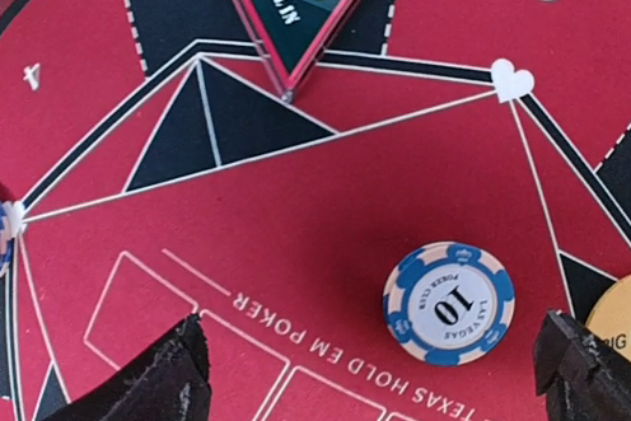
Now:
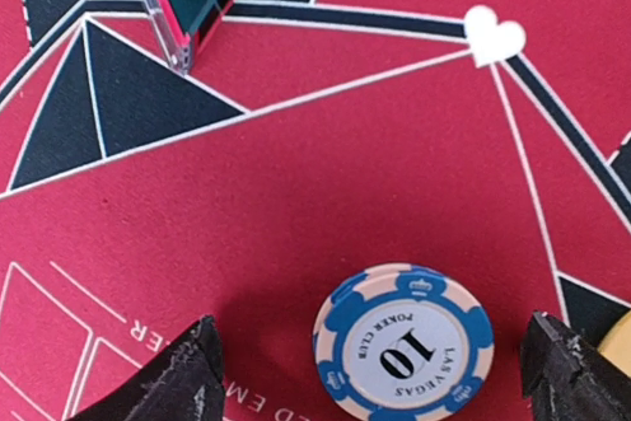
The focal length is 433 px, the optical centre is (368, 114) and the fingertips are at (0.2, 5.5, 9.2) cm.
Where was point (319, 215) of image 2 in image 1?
[389, 208]
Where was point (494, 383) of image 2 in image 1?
[514, 335]
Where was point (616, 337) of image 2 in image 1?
[605, 303]
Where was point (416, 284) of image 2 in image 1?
[460, 253]
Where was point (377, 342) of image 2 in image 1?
[433, 296]
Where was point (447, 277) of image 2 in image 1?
[481, 249]
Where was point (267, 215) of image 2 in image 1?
[351, 208]
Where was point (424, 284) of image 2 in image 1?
[466, 252]
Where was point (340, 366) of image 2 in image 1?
[405, 316]
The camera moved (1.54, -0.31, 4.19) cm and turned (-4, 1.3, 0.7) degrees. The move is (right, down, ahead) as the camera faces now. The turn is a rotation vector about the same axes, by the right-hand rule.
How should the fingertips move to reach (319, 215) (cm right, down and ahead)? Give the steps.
In image 1: (389, 208)
Lens distortion: small
With the camera's turn undone = (389, 208) rotated by (4, -1.3, -0.7) degrees = (380, 177)
Disparity in x = 380 - 319 = 61 px
Pixels from centre = 380 - 368 = 12 px
Depth = (focal length · move right - pixels from centre · move ahead) / disparity = (433 · 1.54 - 12 · 4.19) / 61 = (666.82 - 50.28) / 61 = 616.54 / 61 = 10.1 cm
Right of the camera = (x - centre x) · depth / focal length = (319 - 368) · 10.1 / 433 = -1.1 cm
Down from the camera = (y - centre y) · depth / focal length = (215 - 114) · 10.1 / 433 = 2.4 cm
Offset = (right, down, depth) - fingertips = (-1.1, 2.4, 10.1) - (0.2, 5.5, 9.2) = (-1.3, -3.1, 0.9) cm
Is that point where the fingertips would close? no
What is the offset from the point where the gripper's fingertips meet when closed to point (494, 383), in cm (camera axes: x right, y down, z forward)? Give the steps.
In image 1: (514, 335)
Lens distortion: too large to triangulate
Depth by eye ≈ 9.3 cm
Right of the camera ≈ 3.2 cm
Down from the camera ≈ 6.9 cm
Offset = (right, down, depth) - fingertips = (3.2, 6.9, 9.3) - (0.2, 5.5, 9.2) = (3.0, 1.4, 0.1) cm
Is that point where the fingertips would close? maybe
